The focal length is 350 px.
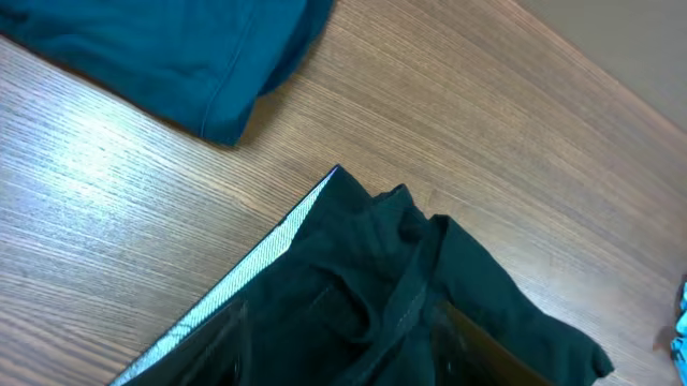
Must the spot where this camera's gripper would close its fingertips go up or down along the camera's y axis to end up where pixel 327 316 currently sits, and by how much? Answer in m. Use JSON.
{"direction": "down", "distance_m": 0.064}

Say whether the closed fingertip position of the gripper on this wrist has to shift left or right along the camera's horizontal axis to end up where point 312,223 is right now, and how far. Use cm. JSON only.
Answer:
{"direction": "left", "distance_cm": 2.5}

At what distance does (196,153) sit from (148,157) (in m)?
0.034

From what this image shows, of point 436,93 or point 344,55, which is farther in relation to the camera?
point 436,93

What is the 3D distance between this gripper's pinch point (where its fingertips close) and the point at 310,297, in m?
0.187

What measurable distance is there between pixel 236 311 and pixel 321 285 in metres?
0.199

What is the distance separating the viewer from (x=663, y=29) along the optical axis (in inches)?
15.80

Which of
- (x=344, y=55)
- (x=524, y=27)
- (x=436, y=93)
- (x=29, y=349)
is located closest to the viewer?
(x=29, y=349)

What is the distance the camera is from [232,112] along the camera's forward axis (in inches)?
9.78

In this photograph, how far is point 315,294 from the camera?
0.904 feet

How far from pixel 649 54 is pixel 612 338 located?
35.3cm

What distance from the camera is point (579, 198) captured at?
16.41 inches

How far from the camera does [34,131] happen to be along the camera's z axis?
0.792 feet

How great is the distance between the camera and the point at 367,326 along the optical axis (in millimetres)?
286

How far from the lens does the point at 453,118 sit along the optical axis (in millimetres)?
371

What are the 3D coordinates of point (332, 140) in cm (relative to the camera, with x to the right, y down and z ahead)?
(-1.1, -4.8, 31.9)

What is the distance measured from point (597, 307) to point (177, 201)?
458 mm

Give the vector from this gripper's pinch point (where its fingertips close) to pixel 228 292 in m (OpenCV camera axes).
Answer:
(-0.086, 0.040, 0.165)

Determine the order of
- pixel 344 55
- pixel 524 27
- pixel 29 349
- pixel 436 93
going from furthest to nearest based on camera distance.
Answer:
pixel 524 27, pixel 436 93, pixel 344 55, pixel 29 349

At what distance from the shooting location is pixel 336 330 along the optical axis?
0.278m

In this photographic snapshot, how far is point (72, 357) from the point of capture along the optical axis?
22.9 centimetres

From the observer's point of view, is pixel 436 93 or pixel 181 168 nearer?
pixel 181 168

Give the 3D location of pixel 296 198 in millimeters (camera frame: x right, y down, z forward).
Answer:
(-40, 4, 299)

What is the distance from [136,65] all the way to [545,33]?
1.537 ft

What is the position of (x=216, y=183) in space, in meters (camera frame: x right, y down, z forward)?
(-0.102, -0.008, 0.278)

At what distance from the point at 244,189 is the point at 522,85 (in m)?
0.347

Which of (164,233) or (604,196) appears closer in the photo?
(164,233)
